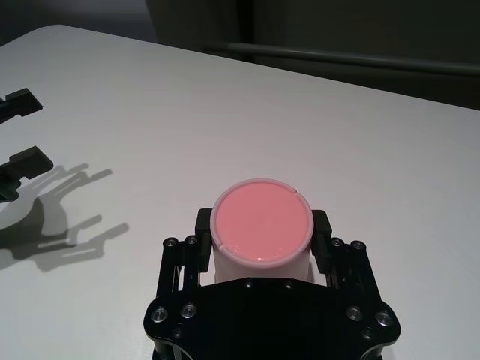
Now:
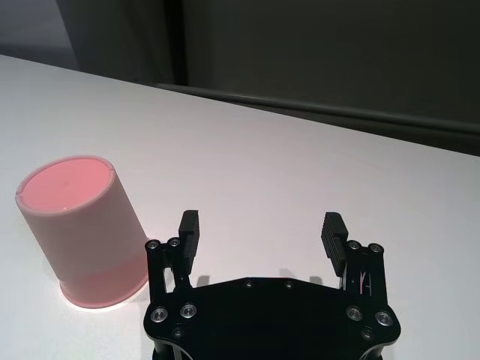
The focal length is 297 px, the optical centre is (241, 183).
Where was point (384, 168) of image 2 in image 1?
out of view
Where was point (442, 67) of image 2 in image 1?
out of view
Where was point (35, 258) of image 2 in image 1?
hidden
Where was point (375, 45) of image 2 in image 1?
out of view
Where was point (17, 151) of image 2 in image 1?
[134, 150]
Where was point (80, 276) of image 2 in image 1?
hidden
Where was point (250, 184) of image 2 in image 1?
[389, 193]
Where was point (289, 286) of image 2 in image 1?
on the gripper
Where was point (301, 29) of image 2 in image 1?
out of view
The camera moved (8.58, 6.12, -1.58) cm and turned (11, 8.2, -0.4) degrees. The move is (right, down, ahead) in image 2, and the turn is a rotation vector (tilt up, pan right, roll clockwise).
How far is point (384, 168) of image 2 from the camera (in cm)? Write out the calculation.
Match in image 1: out of view, so can't triangulate
Depth ~ 31.5 cm
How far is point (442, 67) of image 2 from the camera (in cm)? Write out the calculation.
Match in image 1: out of view, so can't triangulate
Depth ~ 71.4 cm
